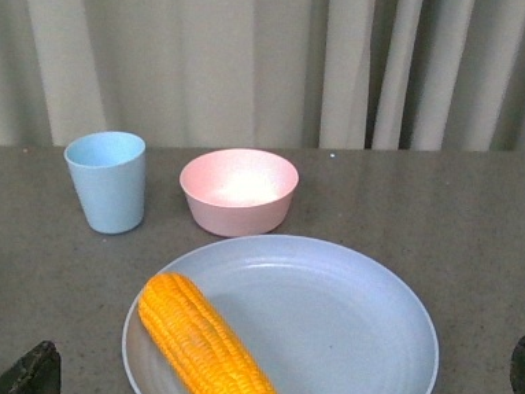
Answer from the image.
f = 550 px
[request] Give the horizontal offset in the image from the fingertips to the corn @ 209,358.
[reply] Left 27 mm.
[request] In the image seen by the wrist camera, must the arm shift upward or downward to aim at the corn @ 209,358?
[reply] Down.
[request] Distance, please: fingertips to the plate @ 340,335.
[reply] 337 mm.
[request] Quick check: fingertips to the corn @ 209,358, along the approach axis, how far?
[reply] 183 mm.
